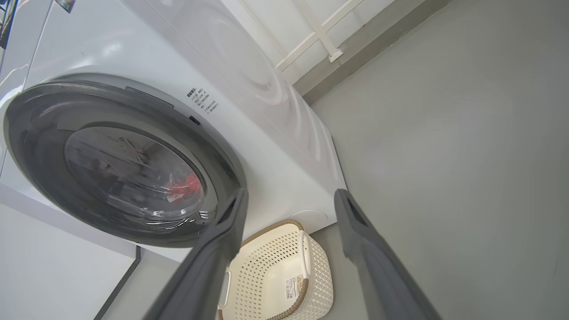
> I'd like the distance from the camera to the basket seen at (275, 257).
roughly 70.9 cm
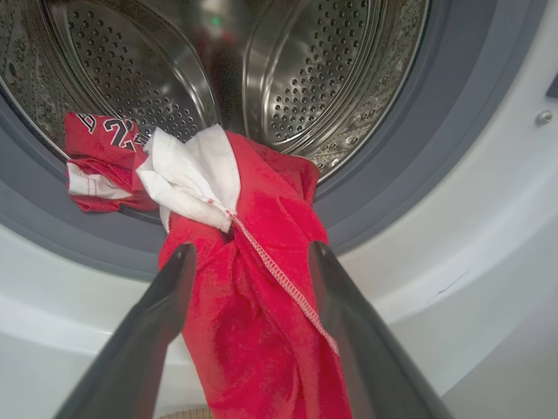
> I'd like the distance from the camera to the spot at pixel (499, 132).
roughly 18.0 cm
